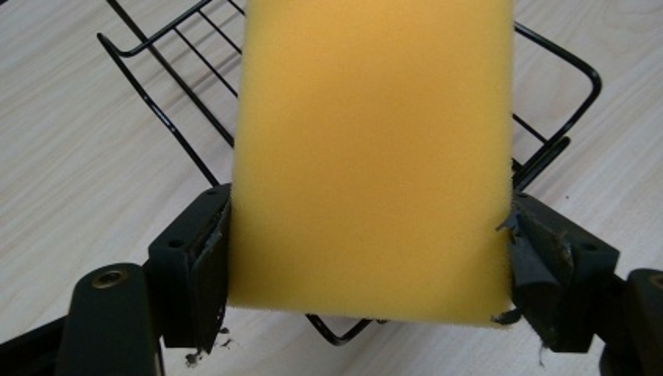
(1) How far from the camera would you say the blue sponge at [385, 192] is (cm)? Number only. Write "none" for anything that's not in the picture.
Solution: none
